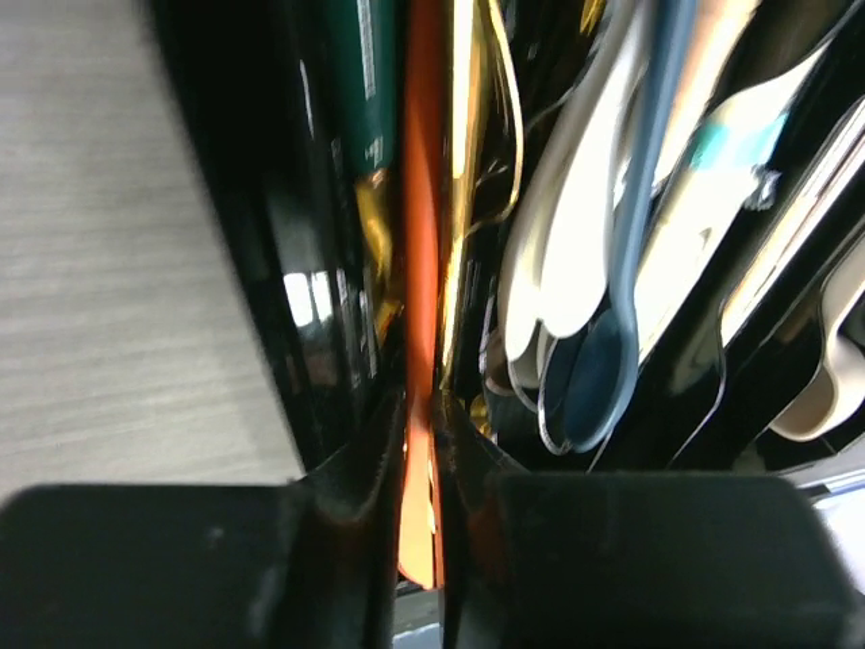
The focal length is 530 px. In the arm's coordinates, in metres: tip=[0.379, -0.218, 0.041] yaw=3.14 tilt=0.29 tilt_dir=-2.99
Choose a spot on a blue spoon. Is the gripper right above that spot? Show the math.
Blue spoon: pixel (602, 384)
Spot straight below the gripper: (421, 392)
Error right in the image ≈ 0.047 m
Error up in the image ≈ 0.007 m
Image right, in the arm's axes = (cos(yaw), sin(yaw)) = (cos(3.14), sin(3.14)) = (-1.000, 0.002)
Image up, in the arm's axes = (-sin(yaw), cos(yaw)) = (-0.002, -1.000)
Move = error right × image right + error up × image up = 0.047 × (-1.000, 0.002) + 0.007 × (-0.002, -1.000) = (-0.047, -0.007) m
Target = tip + move = (0.379, -0.218) + (-0.047, -0.007) = (0.332, -0.225) m
Distance to move = √((-0.047)² + (-0.007)²) = 0.048 m
Lined up (within 0.02 m)? 0.048 ≥ 0.02, so no
